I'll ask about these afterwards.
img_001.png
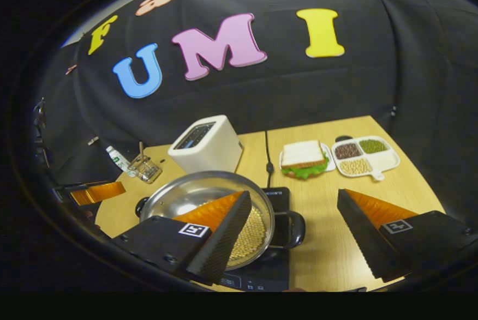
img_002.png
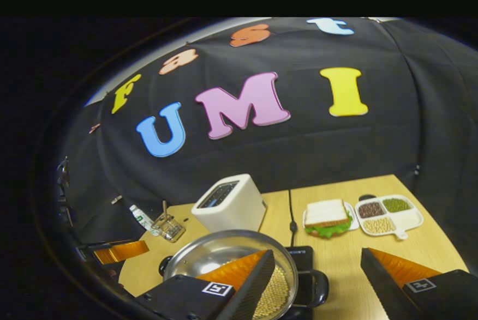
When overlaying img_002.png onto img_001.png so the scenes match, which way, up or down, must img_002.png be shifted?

up

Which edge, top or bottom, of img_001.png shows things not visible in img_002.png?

bottom

